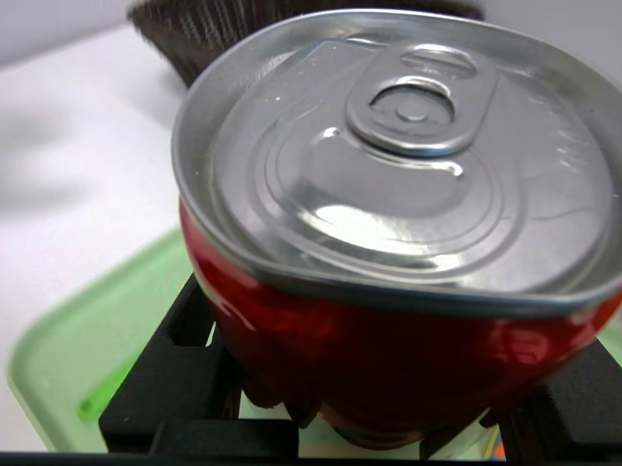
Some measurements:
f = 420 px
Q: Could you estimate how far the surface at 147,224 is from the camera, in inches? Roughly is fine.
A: 14 inches
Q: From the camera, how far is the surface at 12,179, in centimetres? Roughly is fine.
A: 40 centimetres
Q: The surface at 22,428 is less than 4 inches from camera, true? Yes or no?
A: no
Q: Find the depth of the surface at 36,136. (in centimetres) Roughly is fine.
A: 45 centimetres
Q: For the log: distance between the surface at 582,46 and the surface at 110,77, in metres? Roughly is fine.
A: 0.51 metres
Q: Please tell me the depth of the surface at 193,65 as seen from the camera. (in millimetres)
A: 368 millimetres
